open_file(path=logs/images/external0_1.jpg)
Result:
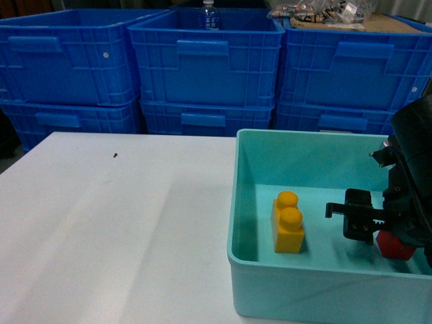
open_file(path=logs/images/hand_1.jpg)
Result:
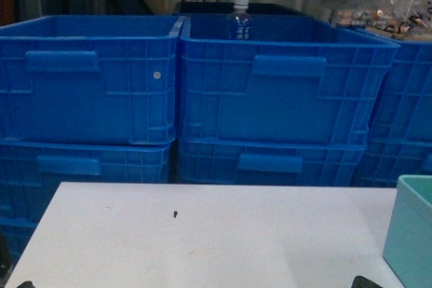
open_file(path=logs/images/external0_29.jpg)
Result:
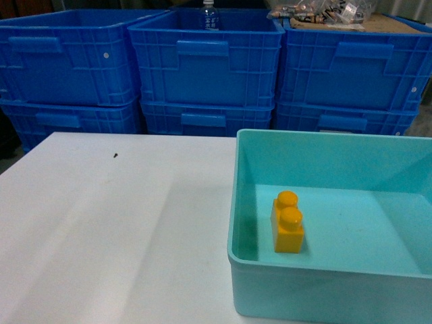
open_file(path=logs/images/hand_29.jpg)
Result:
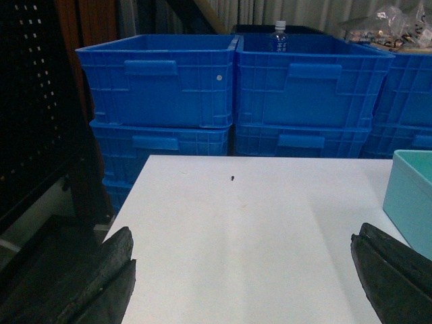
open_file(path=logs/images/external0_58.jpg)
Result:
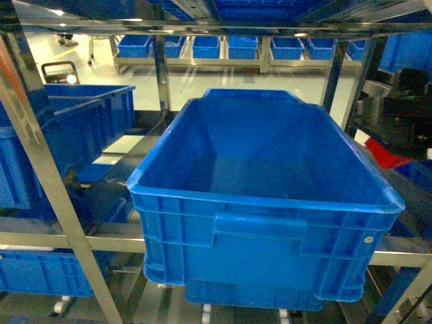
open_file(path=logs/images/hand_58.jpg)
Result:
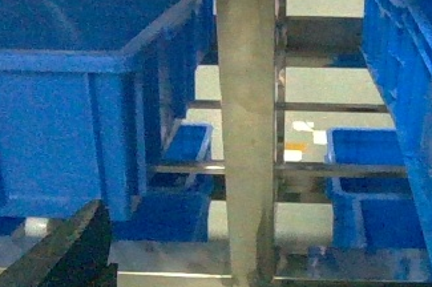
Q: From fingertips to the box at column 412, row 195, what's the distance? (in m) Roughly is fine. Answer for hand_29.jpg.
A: 0.36 m
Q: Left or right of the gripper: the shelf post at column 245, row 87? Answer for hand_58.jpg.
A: Left
